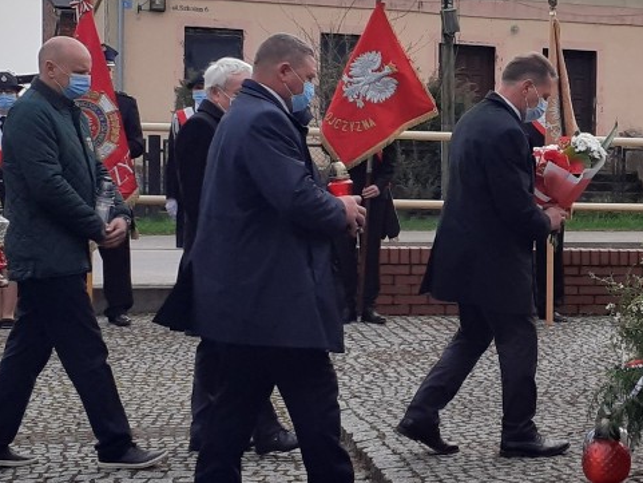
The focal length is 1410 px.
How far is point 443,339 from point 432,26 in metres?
20.9

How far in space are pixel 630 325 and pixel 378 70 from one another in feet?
20.1

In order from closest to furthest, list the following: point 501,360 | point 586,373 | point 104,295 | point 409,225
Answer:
point 501,360
point 586,373
point 104,295
point 409,225

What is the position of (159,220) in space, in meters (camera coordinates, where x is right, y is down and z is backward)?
(-1.78, -0.23, -15.64)

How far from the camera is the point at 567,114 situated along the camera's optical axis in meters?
11.4

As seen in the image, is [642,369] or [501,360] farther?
[501,360]

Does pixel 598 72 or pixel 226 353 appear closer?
pixel 226 353

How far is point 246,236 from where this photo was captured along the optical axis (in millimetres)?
5378

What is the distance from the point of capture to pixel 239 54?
29.7 meters

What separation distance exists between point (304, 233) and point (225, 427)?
0.82 meters

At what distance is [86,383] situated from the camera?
6417 mm

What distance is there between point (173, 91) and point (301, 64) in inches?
935

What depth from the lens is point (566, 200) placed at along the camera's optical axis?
6926 millimetres

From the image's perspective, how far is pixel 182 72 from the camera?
95.2 feet

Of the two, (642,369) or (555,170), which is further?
(555,170)

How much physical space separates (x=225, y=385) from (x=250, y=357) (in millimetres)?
157

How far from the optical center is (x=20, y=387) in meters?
6.57

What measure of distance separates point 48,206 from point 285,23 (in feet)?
78.3

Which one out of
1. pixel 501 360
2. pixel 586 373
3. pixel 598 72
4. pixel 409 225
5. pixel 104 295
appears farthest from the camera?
pixel 598 72

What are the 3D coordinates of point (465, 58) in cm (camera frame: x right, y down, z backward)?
(317, -402, -3086)

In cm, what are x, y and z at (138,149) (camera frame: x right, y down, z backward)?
(-151, -76, -1174)

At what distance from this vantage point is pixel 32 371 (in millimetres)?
6576

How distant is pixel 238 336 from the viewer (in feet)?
17.4
